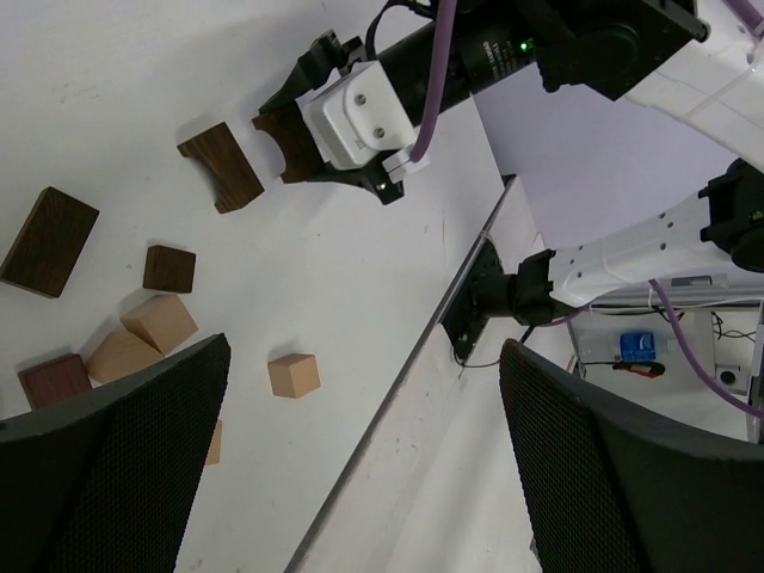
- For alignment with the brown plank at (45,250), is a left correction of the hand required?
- Yes
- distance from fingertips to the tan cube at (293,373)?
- 25.1 cm
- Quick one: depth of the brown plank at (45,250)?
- 26.5 cm
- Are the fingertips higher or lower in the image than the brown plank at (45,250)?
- Lower
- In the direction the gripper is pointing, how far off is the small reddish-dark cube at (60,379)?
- 4.6 cm
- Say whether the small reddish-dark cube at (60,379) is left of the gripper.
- Yes
